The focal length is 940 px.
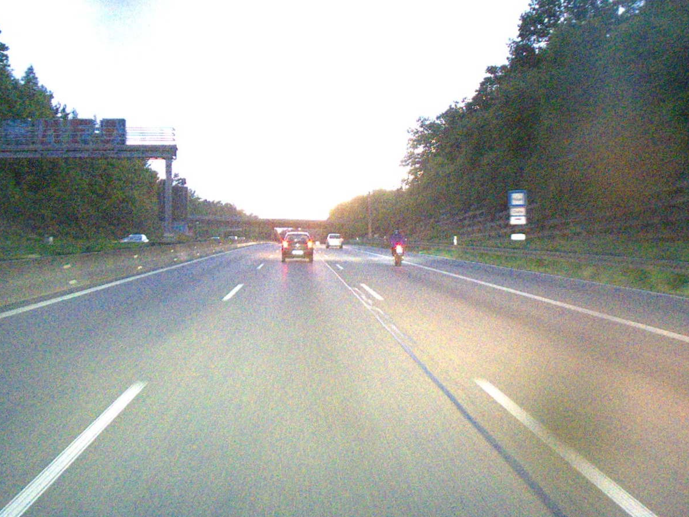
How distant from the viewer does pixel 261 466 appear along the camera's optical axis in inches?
240

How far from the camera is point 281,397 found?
8596mm

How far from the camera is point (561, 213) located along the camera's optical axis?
51297mm

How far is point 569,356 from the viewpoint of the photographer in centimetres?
1151

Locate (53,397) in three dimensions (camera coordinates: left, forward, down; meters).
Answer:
(2.64, 8.44, 1.19)

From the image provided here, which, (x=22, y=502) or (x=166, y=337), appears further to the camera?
(x=166, y=337)

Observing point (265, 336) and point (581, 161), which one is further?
point (581, 161)

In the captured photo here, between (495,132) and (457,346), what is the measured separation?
183 feet

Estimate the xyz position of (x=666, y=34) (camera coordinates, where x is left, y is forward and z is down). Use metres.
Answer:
(-13.87, 40.44, -9.18)

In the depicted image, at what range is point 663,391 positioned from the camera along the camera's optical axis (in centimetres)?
904

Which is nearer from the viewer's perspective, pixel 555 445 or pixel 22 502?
pixel 22 502

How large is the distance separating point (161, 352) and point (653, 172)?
1235 inches

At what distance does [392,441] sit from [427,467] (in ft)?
2.48

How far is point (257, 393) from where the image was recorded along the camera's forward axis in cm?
874

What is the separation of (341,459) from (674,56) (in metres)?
36.8

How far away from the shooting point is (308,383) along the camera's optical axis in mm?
9252

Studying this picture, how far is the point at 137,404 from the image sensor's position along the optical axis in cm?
820

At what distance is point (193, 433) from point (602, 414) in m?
3.43

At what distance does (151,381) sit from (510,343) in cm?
535

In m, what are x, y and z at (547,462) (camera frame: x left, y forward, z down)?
(-1.35, 6.31, 1.29)

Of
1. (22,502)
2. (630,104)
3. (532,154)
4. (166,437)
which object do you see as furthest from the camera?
(532,154)

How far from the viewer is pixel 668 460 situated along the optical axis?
638 centimetres

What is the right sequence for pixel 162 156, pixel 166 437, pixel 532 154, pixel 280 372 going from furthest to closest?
pixel 532 154, pixel 162 156, pixel 280 372, pixel 166 437
